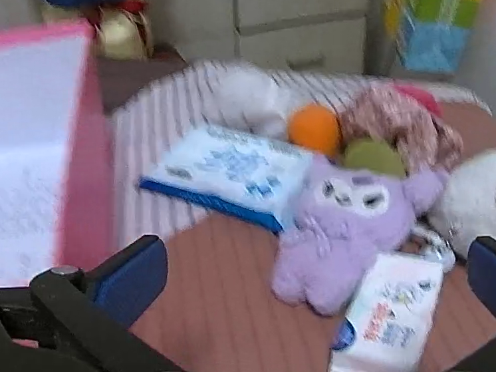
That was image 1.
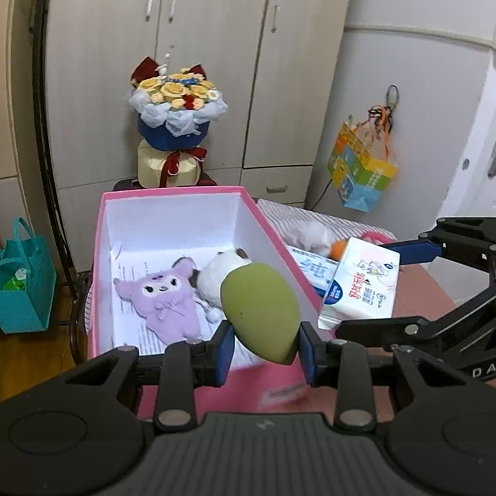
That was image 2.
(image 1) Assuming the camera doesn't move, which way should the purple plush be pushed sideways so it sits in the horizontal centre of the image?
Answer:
left
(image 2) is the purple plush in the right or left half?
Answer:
left
